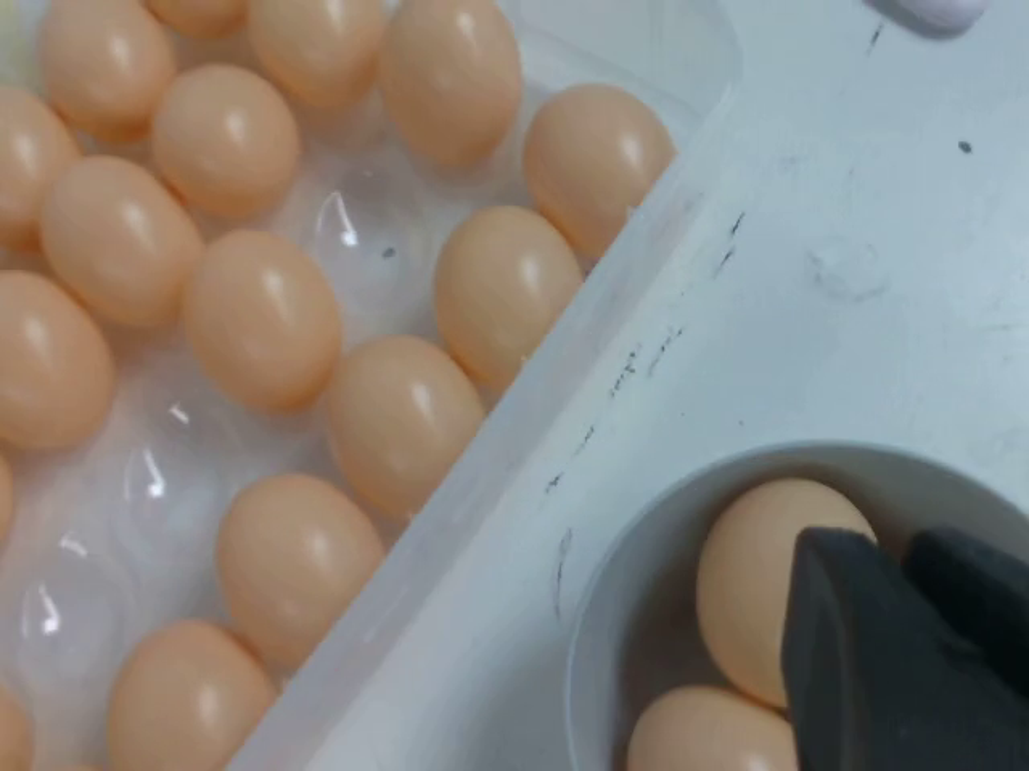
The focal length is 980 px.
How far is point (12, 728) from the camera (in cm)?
26.7
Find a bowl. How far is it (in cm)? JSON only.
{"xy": [637, 646], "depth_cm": 25.4}
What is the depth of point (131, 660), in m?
0.244
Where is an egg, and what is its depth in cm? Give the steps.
Pixel: (452, 60)
Edges: (380, 84), (521, 84)
Size in pixels = 521 - 380 = 141 px
Physical size: about 4.2 cm
Distance = focal length * physical size / size in pixels = 980 * 4.2 / 141 = 29.2 cm
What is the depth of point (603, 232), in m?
0.263
